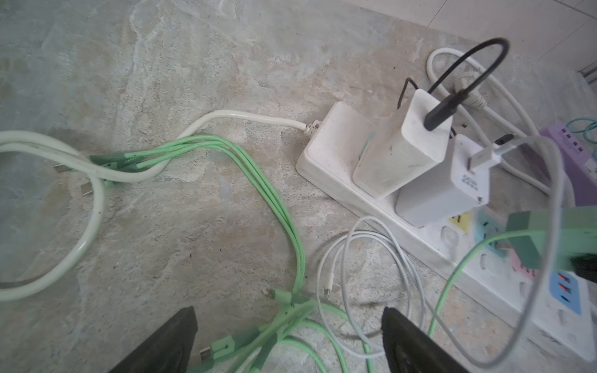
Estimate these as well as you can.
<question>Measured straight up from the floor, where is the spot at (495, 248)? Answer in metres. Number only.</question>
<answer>0.031</answer>
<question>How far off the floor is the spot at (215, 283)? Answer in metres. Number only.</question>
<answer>0.000</answer>
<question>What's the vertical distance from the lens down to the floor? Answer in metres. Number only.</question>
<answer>0.172</answer>
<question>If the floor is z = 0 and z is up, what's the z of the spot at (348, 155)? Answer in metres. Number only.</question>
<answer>0.029</answer>
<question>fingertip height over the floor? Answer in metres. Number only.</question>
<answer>0.069</answer>
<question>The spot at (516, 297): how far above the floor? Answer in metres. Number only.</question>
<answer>0.031</answer>
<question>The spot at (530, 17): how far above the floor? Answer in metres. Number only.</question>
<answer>0.039</answer>
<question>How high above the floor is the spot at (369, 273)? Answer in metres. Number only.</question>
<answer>0.000</answer>
